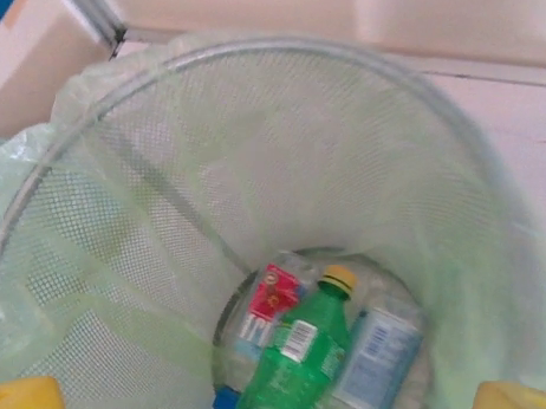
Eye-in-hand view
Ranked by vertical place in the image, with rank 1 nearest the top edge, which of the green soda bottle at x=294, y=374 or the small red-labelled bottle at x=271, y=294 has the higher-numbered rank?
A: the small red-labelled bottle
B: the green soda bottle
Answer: B
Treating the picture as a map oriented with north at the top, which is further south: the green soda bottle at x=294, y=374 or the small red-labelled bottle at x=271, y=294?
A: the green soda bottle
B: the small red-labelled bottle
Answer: A
